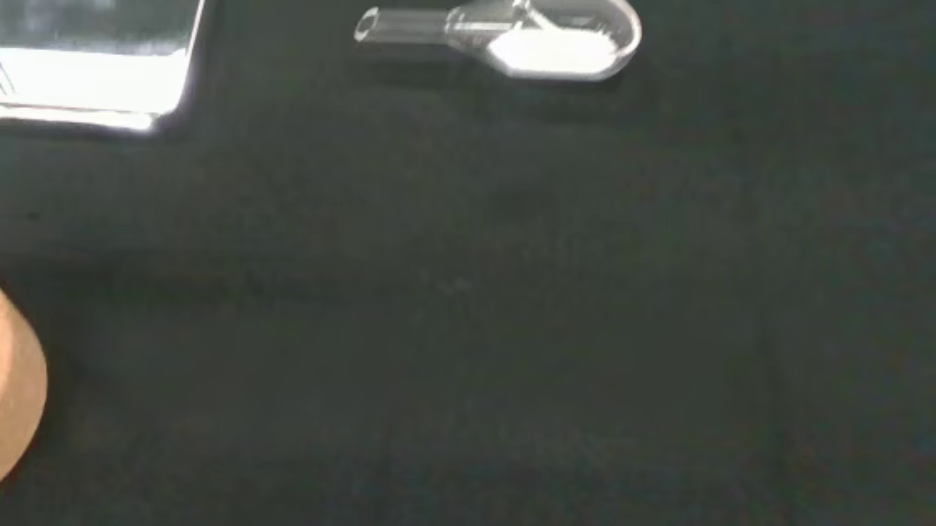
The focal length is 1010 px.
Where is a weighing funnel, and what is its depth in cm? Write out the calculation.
Location: (523, 37)
Opposite edges: (360, 18), (641, 35)
Apparent size = sqrt((641 - 360)^2 + (35 - 18)^2) = 282 px
Real size: about 10.8 cm
Distance = focal length * real size / apparent size = 1010 * 10.8 / 282 = 38.7 cm
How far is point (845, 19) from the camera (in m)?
0.402
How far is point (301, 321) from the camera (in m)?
0.334
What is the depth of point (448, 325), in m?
0.333
